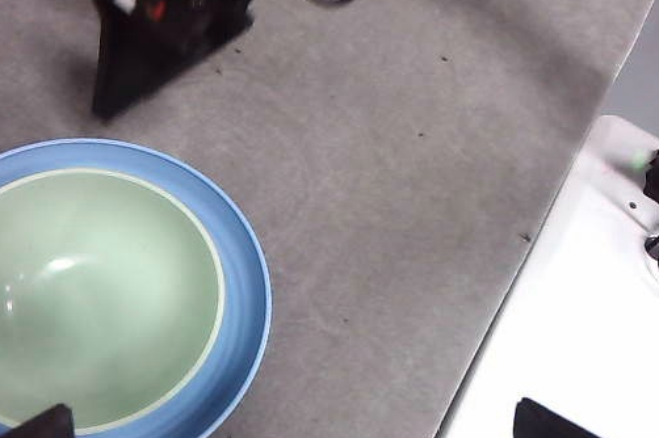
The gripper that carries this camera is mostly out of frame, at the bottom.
Q: From the wrist camera, does the green bowl at 74,287 show up left or right of the gripper?
A: left
Q: Would the green bowl at 74,287 remain out ahead of the end effector after it moves 10 cm forward? Yes or no?
A: yes
